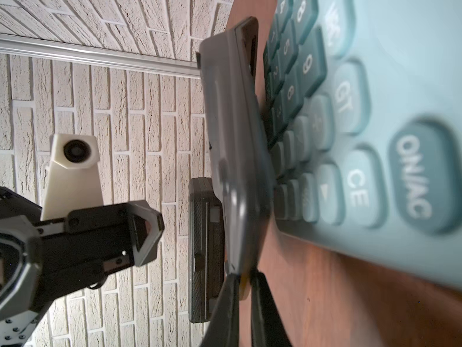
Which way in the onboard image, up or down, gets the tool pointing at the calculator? From the wrist cam's viewpoint, getting the tool on the calculator means going up.
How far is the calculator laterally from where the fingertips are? Laterally, the calculator lies away from the gripper tips by 3.0 cm right.
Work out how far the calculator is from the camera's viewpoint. The z-distance from the camera to the calculator is 4.0 cm.
